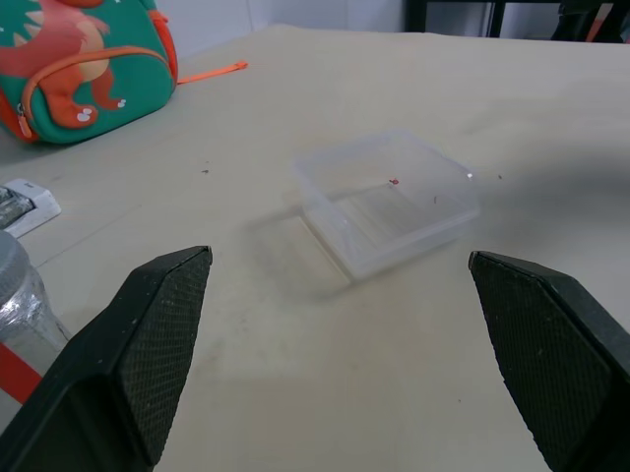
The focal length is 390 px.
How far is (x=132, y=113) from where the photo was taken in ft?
1.67

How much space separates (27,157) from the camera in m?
0.46

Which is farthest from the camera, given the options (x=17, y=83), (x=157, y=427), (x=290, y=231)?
(x=17, y=83)

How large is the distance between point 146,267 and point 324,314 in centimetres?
15.3

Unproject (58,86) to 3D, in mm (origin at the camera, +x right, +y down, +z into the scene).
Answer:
(-299, -176, 443)

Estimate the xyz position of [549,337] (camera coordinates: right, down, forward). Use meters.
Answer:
(0.043, 0.019, 0.071)

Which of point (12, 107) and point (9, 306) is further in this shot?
point (12, 107)

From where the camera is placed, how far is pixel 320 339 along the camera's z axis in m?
0.21

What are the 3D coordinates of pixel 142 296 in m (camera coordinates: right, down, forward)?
(-0.031, 0.011, 0.070)

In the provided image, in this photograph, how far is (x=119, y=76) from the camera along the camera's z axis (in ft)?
1.60

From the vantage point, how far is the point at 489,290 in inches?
3.71

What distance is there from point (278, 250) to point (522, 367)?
0.680 feet

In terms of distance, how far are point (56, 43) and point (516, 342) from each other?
1.827ft

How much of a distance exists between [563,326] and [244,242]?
23.8 cm

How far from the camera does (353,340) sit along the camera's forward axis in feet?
0.67

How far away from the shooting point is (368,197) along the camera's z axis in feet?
1.03

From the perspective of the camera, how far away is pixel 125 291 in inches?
2.83

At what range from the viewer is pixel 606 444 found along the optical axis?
60 mm

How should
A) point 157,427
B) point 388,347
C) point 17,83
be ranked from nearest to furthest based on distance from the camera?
1. point 157,427
2. point 388,347
3. point 17,83

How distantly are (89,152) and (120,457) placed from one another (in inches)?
18.56

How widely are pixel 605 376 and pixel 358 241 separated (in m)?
0.21

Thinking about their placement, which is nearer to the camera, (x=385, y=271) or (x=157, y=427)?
(x=157, y=427)

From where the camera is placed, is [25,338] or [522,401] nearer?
[522,401]
